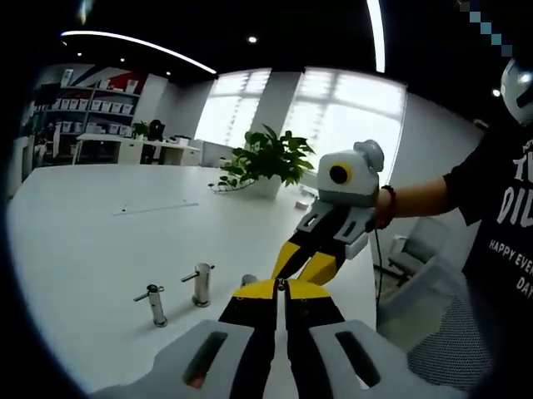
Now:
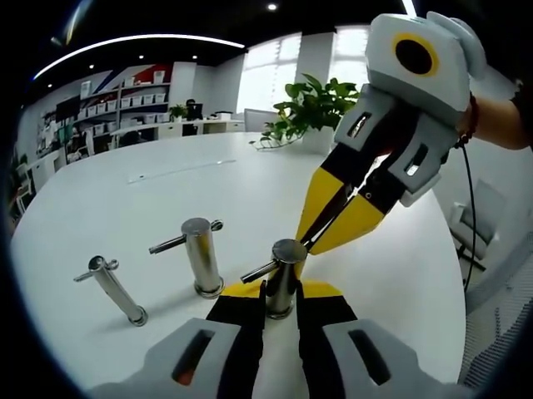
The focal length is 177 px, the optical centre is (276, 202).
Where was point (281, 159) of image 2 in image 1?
[236, 203]
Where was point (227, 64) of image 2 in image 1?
[195, 87]
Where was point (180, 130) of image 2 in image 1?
[140, 150]
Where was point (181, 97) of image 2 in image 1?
[146, 113]
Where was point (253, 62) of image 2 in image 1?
[220, 90]
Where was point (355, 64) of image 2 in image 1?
[313, 106]
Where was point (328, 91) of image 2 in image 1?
[282, 142]
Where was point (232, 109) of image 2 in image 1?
[191, 135]
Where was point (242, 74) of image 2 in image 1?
[207, 100]
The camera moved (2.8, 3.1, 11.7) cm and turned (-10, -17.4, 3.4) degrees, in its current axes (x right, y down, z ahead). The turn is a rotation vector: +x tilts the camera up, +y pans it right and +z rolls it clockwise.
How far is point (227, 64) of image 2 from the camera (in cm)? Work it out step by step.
Match in image 1: (195, 87)
Lens distortion: too large to triangulate
Estimated depth ≈ 392.4 cm
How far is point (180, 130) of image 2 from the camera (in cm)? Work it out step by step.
Match in image 1: (140, 150)
Lens distortion: too large to triangulate
Estimated depth ≈ 235.2 cm
